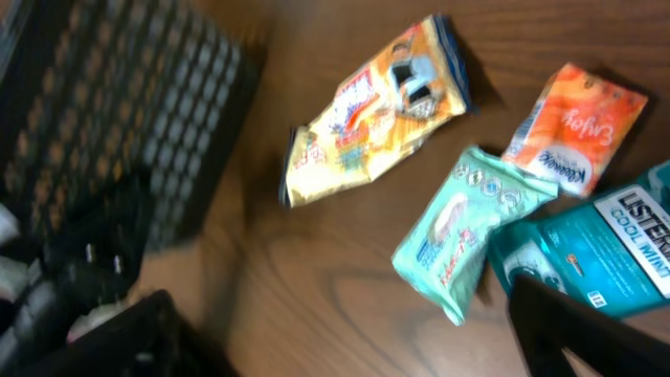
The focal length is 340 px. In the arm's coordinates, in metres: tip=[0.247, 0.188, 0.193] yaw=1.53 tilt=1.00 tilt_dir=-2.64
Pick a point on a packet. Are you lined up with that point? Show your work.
Packet: pixel (489, 194)
Where the gripper would land if lowered vertically: (507, 318)
Offset right in the image ≈ 0.011 m (measured parallel to the ground, though from here the point appears left of the landing spot)
Offset up in the image ≈ 0.081 m
Image right, in the arm's axes = (cos(yaw), sin(yaw)) = (cos(1.53), sin(1.53)) = (0.041, 0.999)
Image up, in the arm's axes = (-sin(yaw), cos(yaw)) = (-0.999, 0.041)
Move = offset right × image right + offset up × image up = 0.011 × (0.041, 0.999) + 0.081 × (-0.999, 0.041) = (-0.080, 0.014) m
Goal = tip + move = (0.247, 0.188) + (-0.080, 0.014) = (0.167, 0.202) m
Length of the move = √((-0.080)² + 0.014²) = 0.081 m
Lined up (within 0.02 m)? 0.081 ≥ 0.02, so no
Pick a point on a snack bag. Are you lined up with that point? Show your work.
Snack bag: pixel (571, 134)
Where the gripper would land if lowered vertically: (507, 318)
Offset right in the image ≈ 0.065 m
Offset up in the image ≈ 0.109 m
Image right, in the arm's axes = (cos(yaw), sin(yaw)) = (cos(1.53), sin(1.53)) = (0.041, 0.999)
Image up, in the arm's axes = (-sin(yaw), cos(yaw)) = (-0.999, 0.041)
Move = offset right × image right + offset up × image up = 0.065 × (0.041, 0.999) + 0.109 × (-0.999, 0.041) = (-0.106, 0.069) m
Goal = tip + move = (0.247, 0.188) + (-0.106, 0.069) = (0.141, 0.257) m
Length of the move = √((-0.106)² + 0.069²) = 0.126 m
Lined up (within 0.02 m)? 0.126 ≥ 0.02, so no
